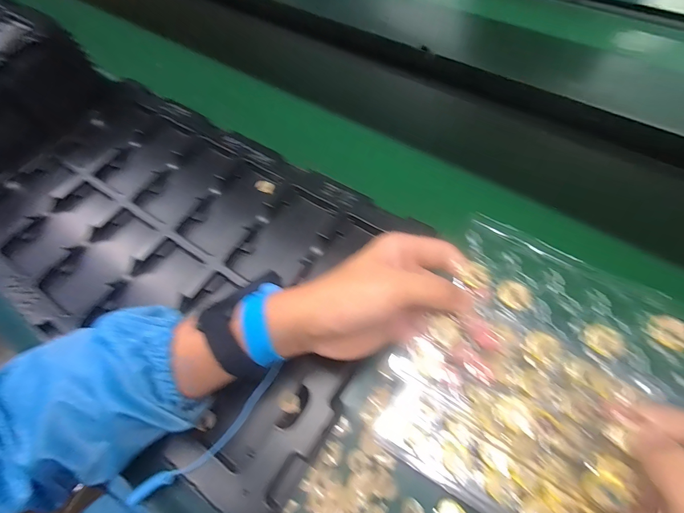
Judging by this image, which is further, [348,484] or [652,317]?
[348,484]

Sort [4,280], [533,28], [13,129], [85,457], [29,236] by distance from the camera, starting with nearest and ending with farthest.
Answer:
1. [85,457]
2. [4,280]
3. [29,236]
4. [13,129]
5. [533,28]

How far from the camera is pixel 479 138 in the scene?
999mm

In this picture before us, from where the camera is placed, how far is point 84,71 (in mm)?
516

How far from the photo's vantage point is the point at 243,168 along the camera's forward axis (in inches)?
18.03

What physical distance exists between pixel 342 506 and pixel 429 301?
0.192 meters

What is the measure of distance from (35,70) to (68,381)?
46.2cm

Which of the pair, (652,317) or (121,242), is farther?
(121,242)

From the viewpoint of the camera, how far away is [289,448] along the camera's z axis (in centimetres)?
29.7

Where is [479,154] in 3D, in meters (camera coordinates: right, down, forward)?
(0.407, -0.303, 1.036)

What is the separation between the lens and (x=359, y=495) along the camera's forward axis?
29.2 cm

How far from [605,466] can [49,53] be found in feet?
2.456

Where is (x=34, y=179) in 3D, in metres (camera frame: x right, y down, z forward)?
(-0.428, -0.108, 0.466)

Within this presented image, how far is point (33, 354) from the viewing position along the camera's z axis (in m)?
0.280

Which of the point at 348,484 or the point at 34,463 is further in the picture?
the point at 348,484

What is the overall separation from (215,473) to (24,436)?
0.140 m

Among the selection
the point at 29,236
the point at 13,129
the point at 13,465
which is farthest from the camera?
the point at 13,129

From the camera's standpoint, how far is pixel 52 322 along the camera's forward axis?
1.175 ft

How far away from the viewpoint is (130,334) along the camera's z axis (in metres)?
0.261

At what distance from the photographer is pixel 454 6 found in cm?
95.0

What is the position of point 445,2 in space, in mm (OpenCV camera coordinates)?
(282, -695, 945)

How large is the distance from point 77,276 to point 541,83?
1193 millimetres

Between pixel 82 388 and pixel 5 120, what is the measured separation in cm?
47.7
